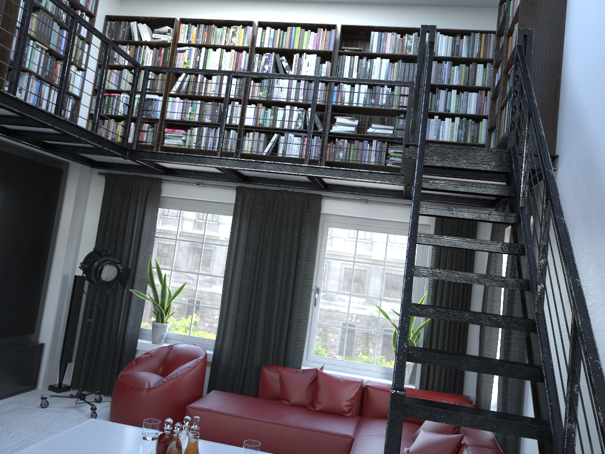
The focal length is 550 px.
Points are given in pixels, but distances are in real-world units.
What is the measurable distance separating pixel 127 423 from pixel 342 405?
191cm

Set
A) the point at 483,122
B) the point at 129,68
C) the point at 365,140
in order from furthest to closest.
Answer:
the point at 129,68 > the point at 365,140 > the point at 483,122

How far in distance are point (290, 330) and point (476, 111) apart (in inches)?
113

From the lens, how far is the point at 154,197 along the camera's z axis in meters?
6.04

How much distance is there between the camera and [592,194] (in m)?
2.71

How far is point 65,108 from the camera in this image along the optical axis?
5284 mm

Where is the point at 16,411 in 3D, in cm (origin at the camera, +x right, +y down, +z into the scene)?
(-260, 167, 512)

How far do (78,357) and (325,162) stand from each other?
3.38 metres

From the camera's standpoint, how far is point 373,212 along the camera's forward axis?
569 centimetres

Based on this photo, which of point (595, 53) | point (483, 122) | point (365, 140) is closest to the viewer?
point (595, 53)

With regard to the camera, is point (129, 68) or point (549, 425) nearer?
point (549, 425)

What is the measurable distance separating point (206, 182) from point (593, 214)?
421 cm

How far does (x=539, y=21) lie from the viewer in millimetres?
3590

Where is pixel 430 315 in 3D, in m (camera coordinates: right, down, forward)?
(0.57, 0.39, 2.48)

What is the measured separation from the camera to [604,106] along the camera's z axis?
265cm

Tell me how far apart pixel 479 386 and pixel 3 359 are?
14.6ft

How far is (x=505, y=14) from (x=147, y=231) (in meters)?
4.10

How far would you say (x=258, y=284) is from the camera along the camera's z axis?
577 centimetres

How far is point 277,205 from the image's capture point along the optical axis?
577 centimetres

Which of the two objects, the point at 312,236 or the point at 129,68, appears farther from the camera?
the point at 129,68

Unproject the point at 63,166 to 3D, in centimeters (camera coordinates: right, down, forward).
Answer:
(-259, -66, 597)

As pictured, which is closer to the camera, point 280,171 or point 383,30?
point 280,171

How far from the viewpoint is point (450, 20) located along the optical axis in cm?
572
